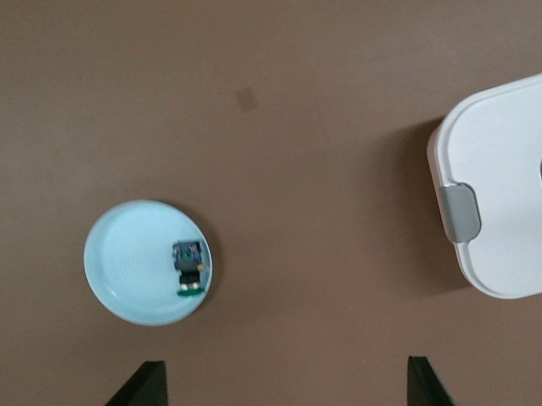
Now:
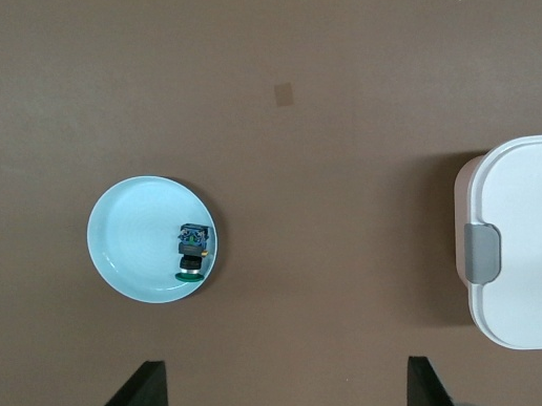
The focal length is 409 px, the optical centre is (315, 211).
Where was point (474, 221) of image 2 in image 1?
[446, 183]
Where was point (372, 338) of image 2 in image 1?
[378, 317]
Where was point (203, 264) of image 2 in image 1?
[201, 278]
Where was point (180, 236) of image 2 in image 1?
[173, 254]
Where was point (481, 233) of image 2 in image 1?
[455, 193]
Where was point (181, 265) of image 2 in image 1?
[180, 282]
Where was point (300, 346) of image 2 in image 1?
[311, 338]
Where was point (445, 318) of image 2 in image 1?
[445, 284]
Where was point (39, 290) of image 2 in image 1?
[49, 332]
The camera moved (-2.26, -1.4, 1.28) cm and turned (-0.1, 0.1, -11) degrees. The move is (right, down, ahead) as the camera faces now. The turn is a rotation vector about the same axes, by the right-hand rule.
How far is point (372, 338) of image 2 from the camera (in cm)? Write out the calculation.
In image 1: (378, 317)
Lens distortion: small
Without the rotation = (378, 317) rotated by (0.1, -0.1, 11) degrees = (356, 326)
Shift in x = 356 - 372 = -16 px
Pixels from centre = 356 - 315 = 41 px
Depth = (focal length * move right - pixels from centre * move ahead) / shift = (409 * (-2.26) - 41 * 1.28) / (-16) = (-924.34 - 52.48) / (-16) = -976.82 / (-16) = 61.1 cm
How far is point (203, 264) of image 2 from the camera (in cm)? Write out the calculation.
In image 1: (201, 278)
Lens distortion: small
Without the rotation = (201, 278) rotated by (0.1, -0.1, 11) degrees = (190, 254)
Shift in x = 190 - 203 = -13 px
Pixels from centre = 190 - 315 = -125 px
Depth = (focal length * move right - pixels from centre * move ahead) / shift = (409 * (-2.26) - (-125) * 1.28) / (-13) = (-924.34 - (-160)) / (-13) = -764.34 / (-13) = 58.8 cm
